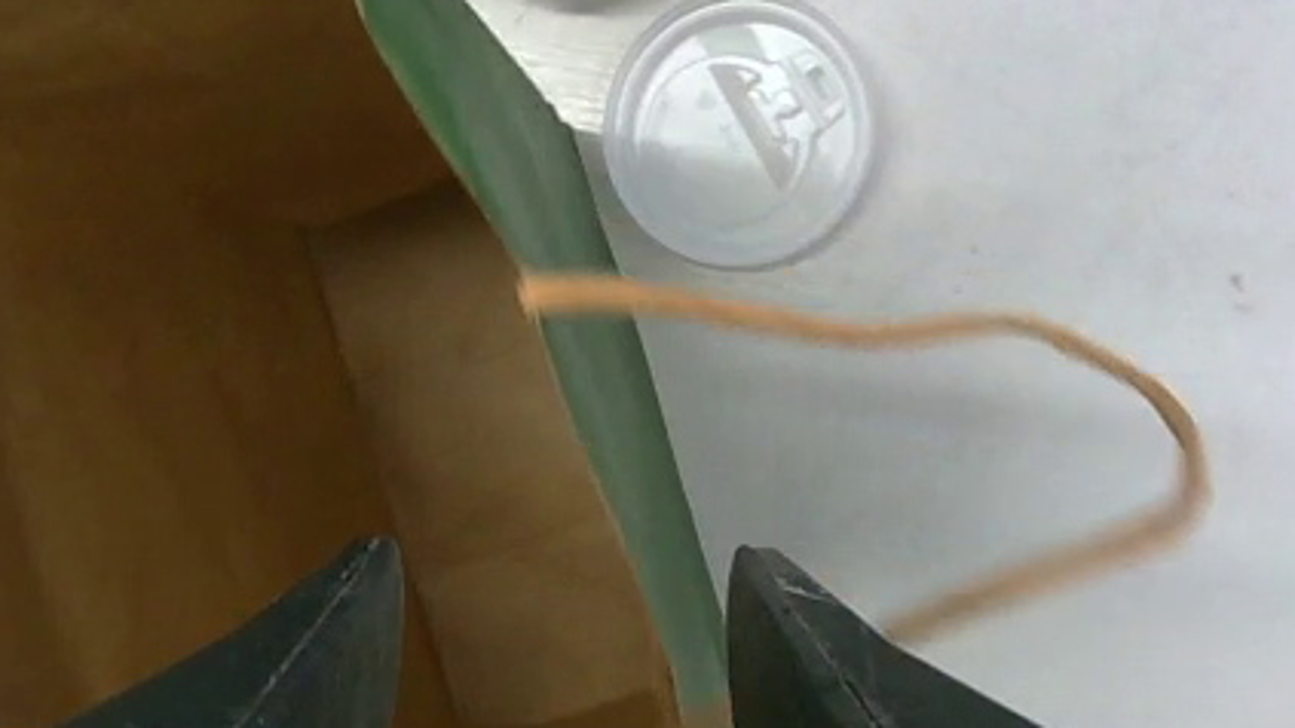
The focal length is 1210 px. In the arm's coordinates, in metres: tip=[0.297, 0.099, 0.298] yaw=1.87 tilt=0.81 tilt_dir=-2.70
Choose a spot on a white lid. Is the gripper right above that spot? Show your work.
White lid: pixel (742, 123)
Going straight down, the gripper lands at: (689, 411)
Offset right in the picture ≈ 0.019 m
Offset up in the picture ≈ 0.101 m
Picture right, in the arm's axes = (cos(yaw), sin(yaw)) = (cos(1.87), sin(1.87)) = (-0.295, 0.956)
Picture up, in the arm's axes = (-sin(yaw), cos(yaw)) = (-0.956, -0.295)
Move = offset right * picture right + offset up * picture up = 0.019 * (-0.295, 0.956) + 0.101 * (-0.956, -0.295) = (-0.102, -0.012) m
Target = tip + move = (0.297, 0.099) + (-0.102, -0.012) = (0.195, 0.087) m
Length of the move = sqrt((-0.102)^2 + (-0.012)^2) = 0.103 m
Lined up (within 0.02 m)? 0.103 >= 0.02, so no
